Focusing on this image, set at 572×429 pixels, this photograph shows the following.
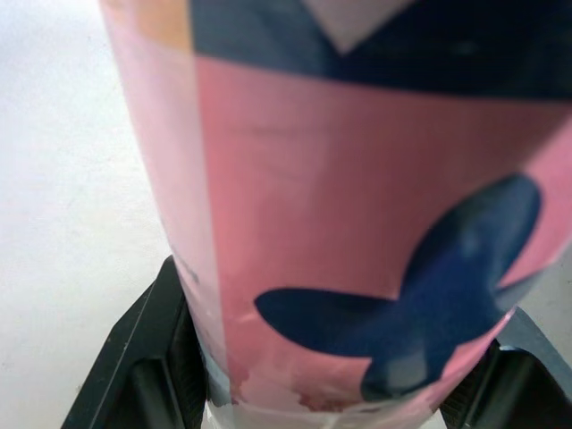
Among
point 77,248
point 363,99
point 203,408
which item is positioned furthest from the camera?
point 77,248

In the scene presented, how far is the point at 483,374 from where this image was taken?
63 mm

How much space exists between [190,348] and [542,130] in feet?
0.211

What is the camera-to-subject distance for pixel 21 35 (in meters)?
0.139

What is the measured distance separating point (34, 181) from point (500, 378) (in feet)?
0.478

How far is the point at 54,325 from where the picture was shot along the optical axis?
108mm

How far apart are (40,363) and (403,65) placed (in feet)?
0.409

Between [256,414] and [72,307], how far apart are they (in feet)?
0.255

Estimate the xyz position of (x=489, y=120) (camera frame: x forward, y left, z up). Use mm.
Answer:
(41, -24, 11)

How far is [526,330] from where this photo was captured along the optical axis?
0.062 metres

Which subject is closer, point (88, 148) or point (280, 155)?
point (280, 155)

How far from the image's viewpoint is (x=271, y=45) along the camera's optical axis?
3.8 cm

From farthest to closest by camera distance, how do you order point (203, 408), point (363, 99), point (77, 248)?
1. point (77, 248)
2. point (203, 408)
3. point (363, 99)

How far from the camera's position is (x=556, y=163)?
4.4cm

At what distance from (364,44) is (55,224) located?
120 mm

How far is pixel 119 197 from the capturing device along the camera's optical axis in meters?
0.122

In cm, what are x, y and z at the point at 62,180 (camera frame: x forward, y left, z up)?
(12.2, 7.9, 1.2)

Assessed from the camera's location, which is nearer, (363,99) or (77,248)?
(363,99)

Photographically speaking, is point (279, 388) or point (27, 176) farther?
point (27, 176)

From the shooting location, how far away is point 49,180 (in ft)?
0.401

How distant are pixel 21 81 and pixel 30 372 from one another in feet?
0.346

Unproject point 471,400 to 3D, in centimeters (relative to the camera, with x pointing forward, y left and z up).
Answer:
(6.4, -3.4, -3.5)

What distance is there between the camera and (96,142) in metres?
0.128
